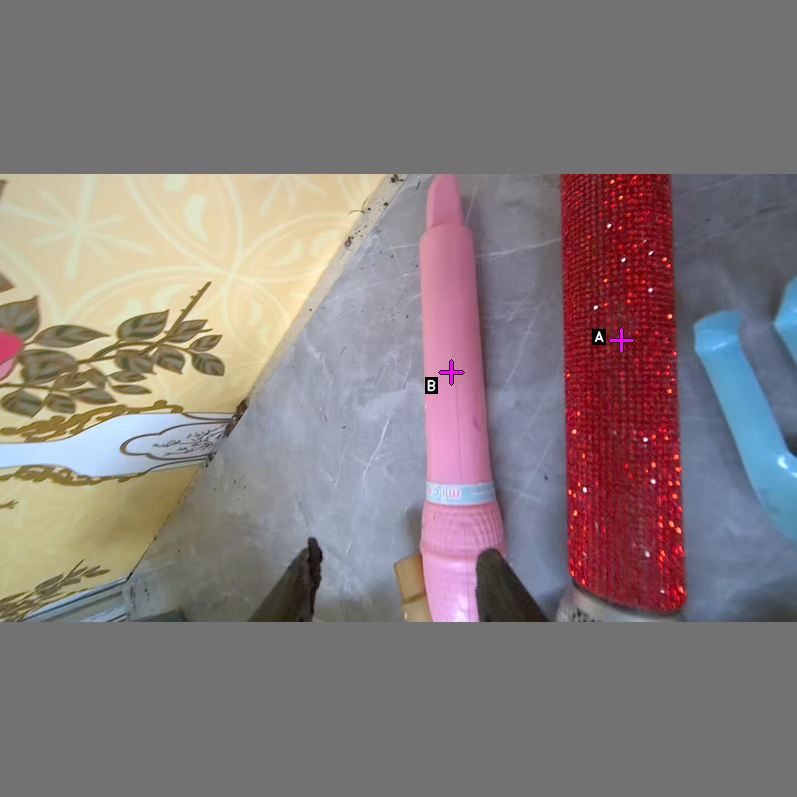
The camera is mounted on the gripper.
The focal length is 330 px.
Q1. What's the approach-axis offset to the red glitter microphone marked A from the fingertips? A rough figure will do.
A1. approximately 2 inches

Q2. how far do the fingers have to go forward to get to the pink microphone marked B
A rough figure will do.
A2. approximately 4 inches

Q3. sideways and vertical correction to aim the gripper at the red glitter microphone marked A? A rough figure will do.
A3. 3 inches right / 2 inches up

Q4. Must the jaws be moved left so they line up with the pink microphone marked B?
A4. no

